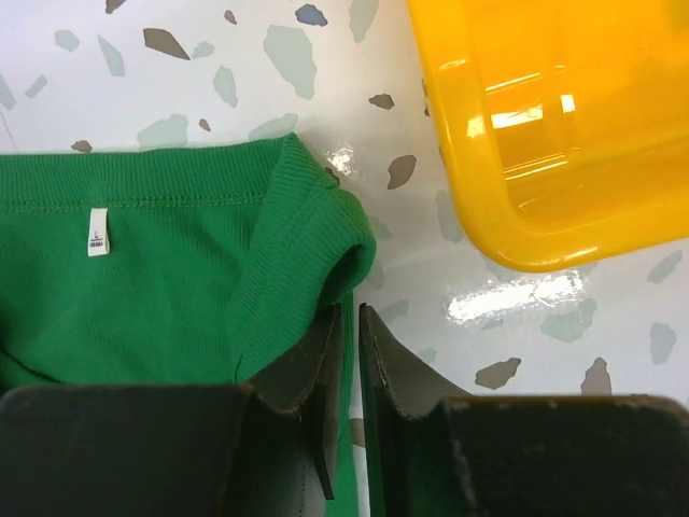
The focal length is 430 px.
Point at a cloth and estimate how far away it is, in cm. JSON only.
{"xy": [238, 239], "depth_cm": 16.1}
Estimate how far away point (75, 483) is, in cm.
2.9
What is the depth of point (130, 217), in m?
0.159
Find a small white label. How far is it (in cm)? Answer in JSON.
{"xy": [99, 245], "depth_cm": 16.0}
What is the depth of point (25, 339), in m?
0.179
